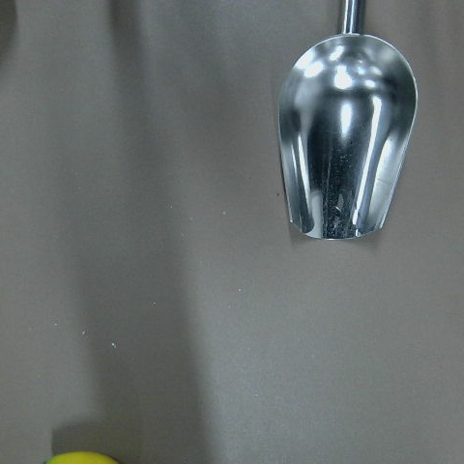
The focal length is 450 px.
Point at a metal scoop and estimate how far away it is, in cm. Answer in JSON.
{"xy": [348, 97], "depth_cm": 31.5}
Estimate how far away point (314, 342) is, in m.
0.358
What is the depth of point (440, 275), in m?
0.350
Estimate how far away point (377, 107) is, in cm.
31.3
